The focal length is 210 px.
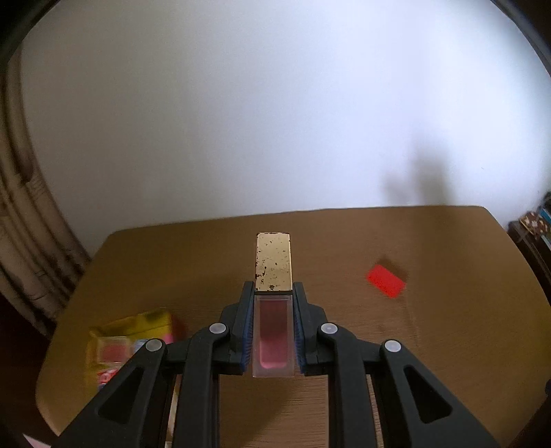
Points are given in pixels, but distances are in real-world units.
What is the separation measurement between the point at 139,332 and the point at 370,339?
35.6 cm

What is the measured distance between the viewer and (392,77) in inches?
12.56

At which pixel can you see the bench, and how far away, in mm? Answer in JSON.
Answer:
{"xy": [344, 241], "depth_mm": 402}

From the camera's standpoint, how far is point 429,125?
37.3 cm

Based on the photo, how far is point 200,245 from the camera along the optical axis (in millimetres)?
450

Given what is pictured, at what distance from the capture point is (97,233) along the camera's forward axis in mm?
626

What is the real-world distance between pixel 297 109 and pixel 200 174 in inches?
10.86

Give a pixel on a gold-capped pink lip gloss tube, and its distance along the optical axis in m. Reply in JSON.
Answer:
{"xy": [273, 296], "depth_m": 0.113}

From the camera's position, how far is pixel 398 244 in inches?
14.69

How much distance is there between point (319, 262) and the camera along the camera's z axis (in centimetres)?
37.1

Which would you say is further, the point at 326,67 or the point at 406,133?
the point at 406,133

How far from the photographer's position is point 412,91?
0.33 meters

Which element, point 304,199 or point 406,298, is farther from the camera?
point 304,199

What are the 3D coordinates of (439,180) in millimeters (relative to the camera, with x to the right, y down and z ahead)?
(474, -155, 458)

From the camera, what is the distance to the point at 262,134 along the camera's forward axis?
431mm

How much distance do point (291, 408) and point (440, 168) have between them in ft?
2.10

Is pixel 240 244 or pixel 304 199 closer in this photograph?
pixel 240 244

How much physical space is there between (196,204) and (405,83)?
0.61 metres

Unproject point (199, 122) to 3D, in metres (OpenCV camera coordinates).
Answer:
(-0.165, -0.249, 0.409)
